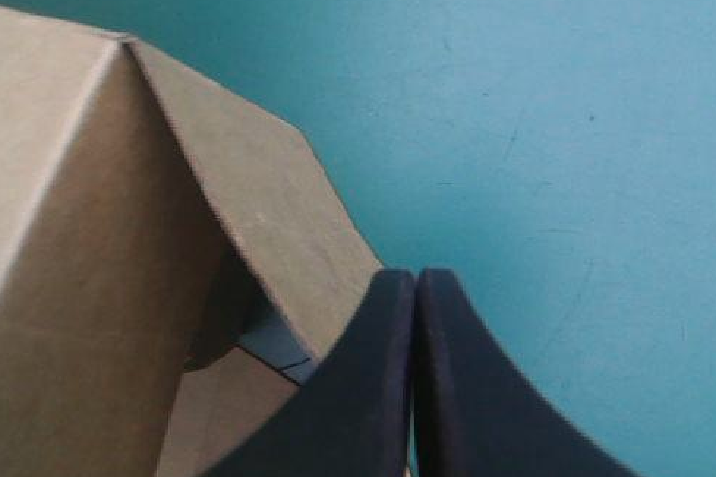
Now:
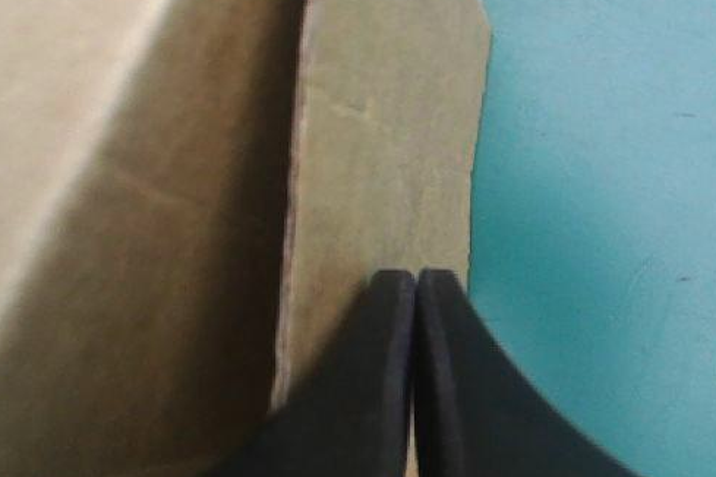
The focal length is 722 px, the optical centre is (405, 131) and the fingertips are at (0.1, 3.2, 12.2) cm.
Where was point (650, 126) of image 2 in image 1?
[421, 193]
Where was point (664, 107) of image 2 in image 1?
[429, 179]
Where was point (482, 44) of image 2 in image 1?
[303, 145]
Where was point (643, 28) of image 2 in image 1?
[410, 122]
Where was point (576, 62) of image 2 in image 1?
[364, 150]
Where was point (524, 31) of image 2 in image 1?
[325, 130]
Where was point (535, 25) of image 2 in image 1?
[332, 125]
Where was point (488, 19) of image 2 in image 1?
[296, 128]
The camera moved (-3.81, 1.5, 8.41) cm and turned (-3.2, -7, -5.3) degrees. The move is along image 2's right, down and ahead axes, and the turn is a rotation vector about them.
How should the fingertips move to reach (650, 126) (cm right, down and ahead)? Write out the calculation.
Same point in image 1: (421, 193)
Lens distortion: small
Corrected for the turn = (421, 193) rotated by (3.2, 7, 5.3) degrees = (506, 158)
Shift in x = 506 - 650 = -144 px
Pixels from centre = 506 - 405 = 101 px
Depth = (focal length * move right - pixels from centre * move ahead) / shift = (722 * (-3.81) - 101 * 8.41) / (-144) = (-2750.82 - 849.41) / (-144) = -3600.23 / (-144) = 25.0 cm
Right of the camera = (x - centre x) * depth / focal length = (650 - 405) * 25.0 / 722 = 8.5 cm
Down from the camera = (y - centre y) * depth / focal length = (126 - 131) * 25.0 / 722 = -0.2 cm
Offset = (right, down, depth) - fingertips = (8.5, -0.2, 25.0) - (0.1, 3.2, 12.2) = (8.4, -3.4, 12.8) cm
Between the fingers? no
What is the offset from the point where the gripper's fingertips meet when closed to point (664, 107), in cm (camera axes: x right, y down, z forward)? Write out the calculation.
Same point in image 1: (429, 179)
Lens distortion: small
Corrected for the turn = (429, 179) rotated by (3.2, 7, 5.3) degrees = (515, 145)
Shift in x = 515 - 664 = -149 px
Pixels from centre = 515 - 405 = 110 px
Depth = (focal length * move right - pixels from centre * move ahead) / shift = (722 * (-3.81) - 110 * 8.41) / (-149) = (-2750.82 - 925.1) / (-149) = -3675.92 / (-149) = 24.7 cm
Right of the camera = (x - centre x) * depth / focal length = (664 - 405) * 24.7 / 722 = 8.9 cm
Down from the camera = (y - centre y) * depth / focal length = (107 - 131) * 24.7 / 722 = -0.8 cm
Offset = (right, down, depth) - fingertips = (8.9, -0.8, 24.7) - (0.1, 3.2, 12.2) = (8.8, -4.0, 12.5) cm
Between the fingers? no
